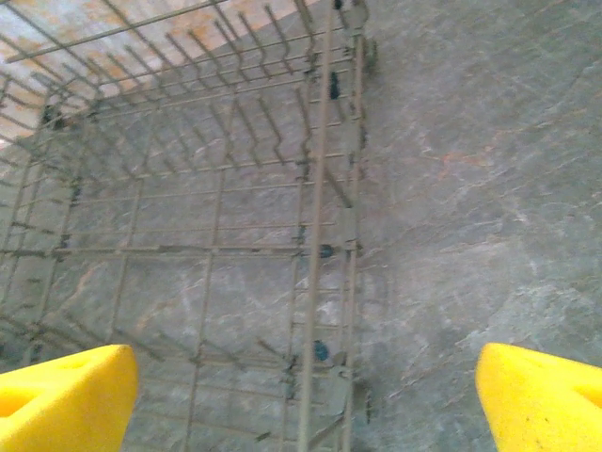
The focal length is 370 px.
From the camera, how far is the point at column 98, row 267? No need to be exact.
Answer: Approximately 45 cm
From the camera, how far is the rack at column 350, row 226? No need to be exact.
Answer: Approximately 26 cm
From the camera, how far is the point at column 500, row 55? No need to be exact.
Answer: Approximately 35 cm
